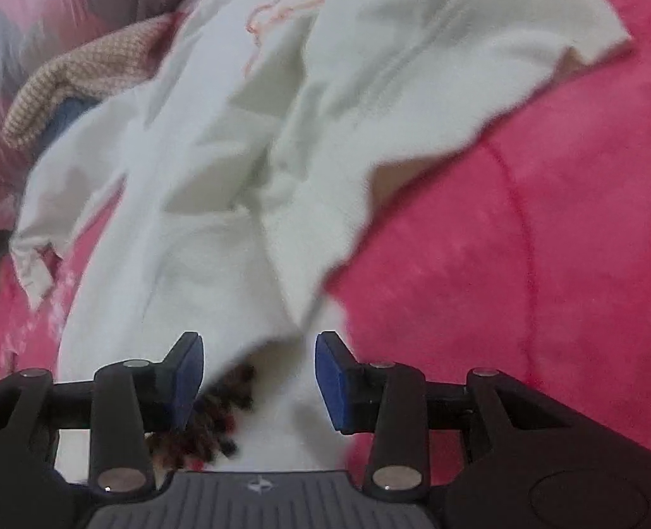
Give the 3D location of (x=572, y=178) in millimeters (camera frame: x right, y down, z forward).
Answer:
(88, -28, 149)

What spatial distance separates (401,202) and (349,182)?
3.1 cm

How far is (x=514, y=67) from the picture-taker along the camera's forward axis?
0.588ft

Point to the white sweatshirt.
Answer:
(328,63)

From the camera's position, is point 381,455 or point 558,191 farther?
point 558,191

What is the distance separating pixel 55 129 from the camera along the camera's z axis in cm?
58.8

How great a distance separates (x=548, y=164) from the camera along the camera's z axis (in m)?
0.16

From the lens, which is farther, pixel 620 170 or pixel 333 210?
pixel 333 210

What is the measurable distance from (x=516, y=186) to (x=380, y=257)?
64mm

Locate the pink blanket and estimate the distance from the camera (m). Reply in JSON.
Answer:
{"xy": [612, 208], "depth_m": 0.135}

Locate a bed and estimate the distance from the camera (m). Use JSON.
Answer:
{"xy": [581, 240], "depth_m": 0.140}

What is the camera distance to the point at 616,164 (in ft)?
0.45

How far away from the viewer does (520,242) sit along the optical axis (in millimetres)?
157

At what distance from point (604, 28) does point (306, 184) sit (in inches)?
6.65

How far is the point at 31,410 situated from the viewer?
0.224ft

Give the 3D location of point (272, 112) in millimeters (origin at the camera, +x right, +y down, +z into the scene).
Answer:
(-34, -100, 300)

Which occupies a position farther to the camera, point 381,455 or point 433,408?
point 433,408

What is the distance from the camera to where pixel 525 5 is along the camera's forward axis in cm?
17.6

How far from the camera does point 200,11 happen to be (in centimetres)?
54.3

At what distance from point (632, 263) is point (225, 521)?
5.25 inches
